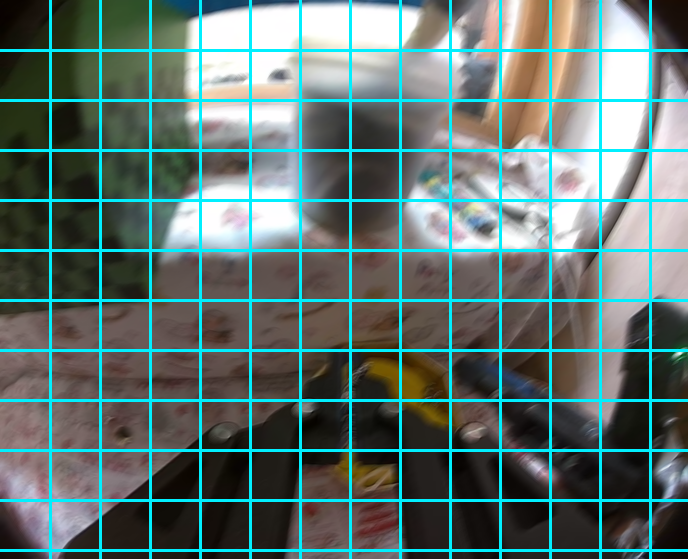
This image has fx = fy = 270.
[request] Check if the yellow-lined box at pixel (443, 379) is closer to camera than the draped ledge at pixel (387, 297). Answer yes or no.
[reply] no
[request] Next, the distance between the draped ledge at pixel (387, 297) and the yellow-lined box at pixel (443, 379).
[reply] 9.5 centimeters
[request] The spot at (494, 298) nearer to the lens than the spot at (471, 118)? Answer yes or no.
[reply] yes
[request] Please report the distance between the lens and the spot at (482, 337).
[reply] 28.6 centimeters
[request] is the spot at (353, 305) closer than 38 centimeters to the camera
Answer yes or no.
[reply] yes
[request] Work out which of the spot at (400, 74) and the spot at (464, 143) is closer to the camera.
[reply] the spot at (400, 74)
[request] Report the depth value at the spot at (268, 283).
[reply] 13.7 centimeters
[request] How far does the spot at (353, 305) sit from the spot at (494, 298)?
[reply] 13.3 centimeters
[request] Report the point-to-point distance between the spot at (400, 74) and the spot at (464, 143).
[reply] 17.7 centimeters
